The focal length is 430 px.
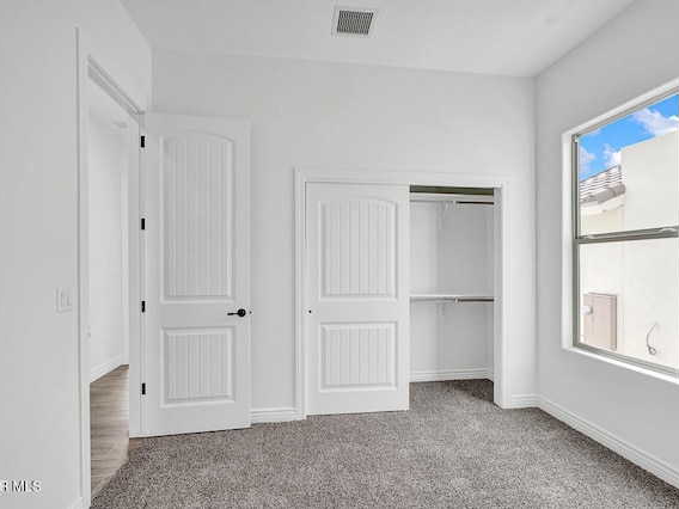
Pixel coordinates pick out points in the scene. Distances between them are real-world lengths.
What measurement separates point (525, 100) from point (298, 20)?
6.87ft

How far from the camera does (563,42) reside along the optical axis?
126 inches

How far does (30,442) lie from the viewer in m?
1.74

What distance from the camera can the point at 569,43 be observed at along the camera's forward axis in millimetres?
3219

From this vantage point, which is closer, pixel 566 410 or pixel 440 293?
pixel 566 410

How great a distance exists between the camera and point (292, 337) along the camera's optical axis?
344cm

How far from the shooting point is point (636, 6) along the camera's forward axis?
2707mm

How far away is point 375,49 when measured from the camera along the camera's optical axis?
3.31m

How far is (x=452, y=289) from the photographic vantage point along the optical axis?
450 centimetres

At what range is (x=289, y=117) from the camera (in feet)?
11.3

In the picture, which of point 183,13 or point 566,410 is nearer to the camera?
point 183,13

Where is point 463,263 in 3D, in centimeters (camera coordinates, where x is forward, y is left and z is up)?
(453, -129, -9)

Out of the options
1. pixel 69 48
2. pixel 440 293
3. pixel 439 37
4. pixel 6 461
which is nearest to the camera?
pixel 6 461

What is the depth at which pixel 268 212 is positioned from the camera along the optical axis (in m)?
3.40

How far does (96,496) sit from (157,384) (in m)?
0.87

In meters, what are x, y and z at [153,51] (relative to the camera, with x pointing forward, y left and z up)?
(3.26, 1.40, 1.53)

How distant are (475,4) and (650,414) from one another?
2734mm

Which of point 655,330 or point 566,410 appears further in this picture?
point 566,410

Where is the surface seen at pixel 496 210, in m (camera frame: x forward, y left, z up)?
(3.78, -1.37, 0.38)

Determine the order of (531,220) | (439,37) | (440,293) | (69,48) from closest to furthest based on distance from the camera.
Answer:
(69,48), (439,37), (531,220), (440,293)

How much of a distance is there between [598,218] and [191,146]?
2995mm

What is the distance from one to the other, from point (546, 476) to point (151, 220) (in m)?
3.04

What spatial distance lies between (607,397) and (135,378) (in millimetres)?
3291
